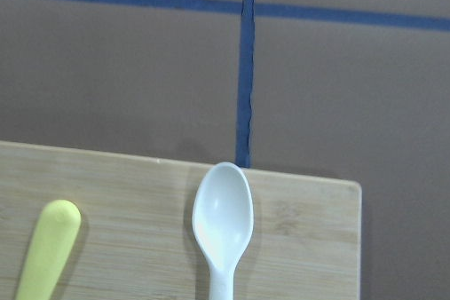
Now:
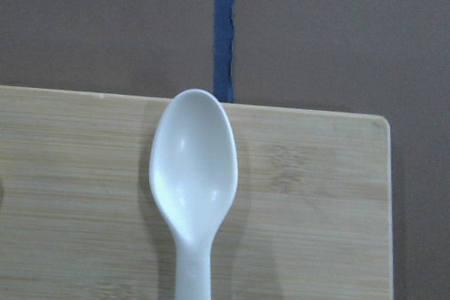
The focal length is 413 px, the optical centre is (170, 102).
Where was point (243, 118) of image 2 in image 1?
[258, 181]
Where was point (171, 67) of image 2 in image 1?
[205, 138]
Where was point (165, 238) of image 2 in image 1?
[201, 264]
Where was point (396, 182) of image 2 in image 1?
[366, 229]
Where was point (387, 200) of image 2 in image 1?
[357, 243]
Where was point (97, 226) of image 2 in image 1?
[154, 254]
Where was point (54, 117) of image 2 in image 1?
[125, 175]
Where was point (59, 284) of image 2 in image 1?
[127, 294]
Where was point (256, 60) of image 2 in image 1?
[267, 135]
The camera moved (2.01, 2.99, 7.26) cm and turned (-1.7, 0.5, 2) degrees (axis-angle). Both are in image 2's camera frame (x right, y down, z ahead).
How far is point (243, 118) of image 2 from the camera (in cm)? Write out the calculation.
In image 1: (258, 181)
Lens distortion: small
With the camera's turn undone = (258, 181) rotated by (1.7, -0.5, -2) degrees = (256, 165)
Disparity in y = 165 - 118 = 47 px
Pixels from centre = 165 - 102 = 63 px
Depth = (focal length * move down - pixels from centre * move ahead) / disparity = (413 * 2.99 - 63 * 7.26) / 47 = (1234.87 - 457.38) / 47 = 777.49 / 47 = 16.5 cm
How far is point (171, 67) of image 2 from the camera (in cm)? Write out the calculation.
In image 1: (205, 138)
Lens distortion: small
With the camera's turn undone = (205, 138) rotated by (1.7, -0.5, -2) degrees = (202, 124)
Disparity in y = 124 - 67 = 57 px
Pixels from centre = 124 - 102 = 22 px
Depth = (focal length * move down - pixels from centre * move ahead) / disparity = (413 * 2.99 - 22 * 7.26) / 57 = (1234.87 - 159.72) / 57 = 1075.15 / 57 = 18.9 cm
